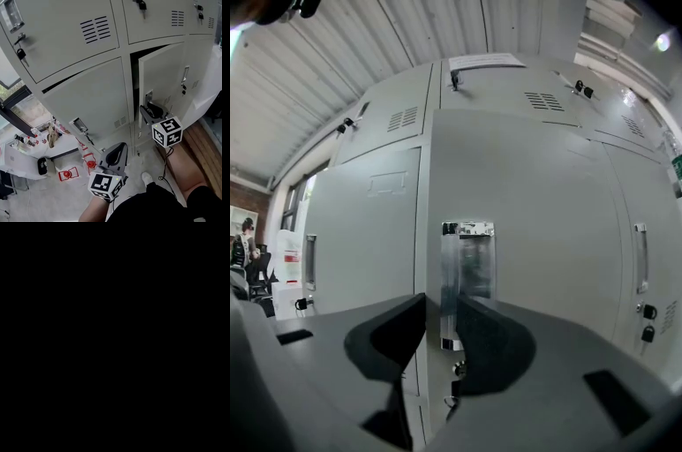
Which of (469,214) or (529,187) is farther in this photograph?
(529,187)

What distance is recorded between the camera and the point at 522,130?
0.519ft

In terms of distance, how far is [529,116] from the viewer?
173 mm

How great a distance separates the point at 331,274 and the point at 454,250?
222mm

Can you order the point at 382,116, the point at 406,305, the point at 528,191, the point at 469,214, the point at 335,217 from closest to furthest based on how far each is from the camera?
the point at 406,305 → the point at 469,214 → the point at 528,191 → the point at 335,217 → the point at 382,116

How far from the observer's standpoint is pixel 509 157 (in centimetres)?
14.8

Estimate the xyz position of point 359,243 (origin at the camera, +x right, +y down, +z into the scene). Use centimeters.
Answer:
(-14.4, 2.6, 17.1)

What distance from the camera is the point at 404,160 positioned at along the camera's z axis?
19.2cm

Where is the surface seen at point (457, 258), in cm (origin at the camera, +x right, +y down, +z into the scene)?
(0.1, 2.7, 11.1)

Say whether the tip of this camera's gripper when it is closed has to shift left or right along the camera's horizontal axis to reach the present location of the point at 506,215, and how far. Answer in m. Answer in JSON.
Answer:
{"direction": "right", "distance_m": 0.069}

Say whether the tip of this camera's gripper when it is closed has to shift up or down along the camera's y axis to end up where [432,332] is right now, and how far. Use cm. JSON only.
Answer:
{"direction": "down", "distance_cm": 3.8}

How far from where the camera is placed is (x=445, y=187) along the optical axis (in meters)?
0.124

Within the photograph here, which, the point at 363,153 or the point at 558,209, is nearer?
the point at 558,209

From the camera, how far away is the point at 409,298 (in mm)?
92

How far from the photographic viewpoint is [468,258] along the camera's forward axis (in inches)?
4.46

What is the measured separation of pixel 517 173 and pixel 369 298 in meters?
0.255

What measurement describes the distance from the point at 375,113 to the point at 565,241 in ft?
1.573

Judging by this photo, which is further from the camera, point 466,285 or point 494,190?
point 494,190

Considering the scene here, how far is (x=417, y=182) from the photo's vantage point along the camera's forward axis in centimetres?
18.0

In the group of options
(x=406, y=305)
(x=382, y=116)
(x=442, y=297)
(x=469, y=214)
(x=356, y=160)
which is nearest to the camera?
(x=406, y=305)

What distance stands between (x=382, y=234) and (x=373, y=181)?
9.5cm

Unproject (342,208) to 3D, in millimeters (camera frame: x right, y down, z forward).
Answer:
(-198, -31, 186)

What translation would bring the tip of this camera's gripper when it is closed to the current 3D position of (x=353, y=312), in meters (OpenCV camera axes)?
(-0.038, -0.006, -0.052)

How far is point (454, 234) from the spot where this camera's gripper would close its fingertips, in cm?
5.1

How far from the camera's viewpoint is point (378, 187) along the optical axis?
0.188 meters

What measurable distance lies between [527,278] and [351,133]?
0.488 m

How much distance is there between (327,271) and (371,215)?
0.435 feet
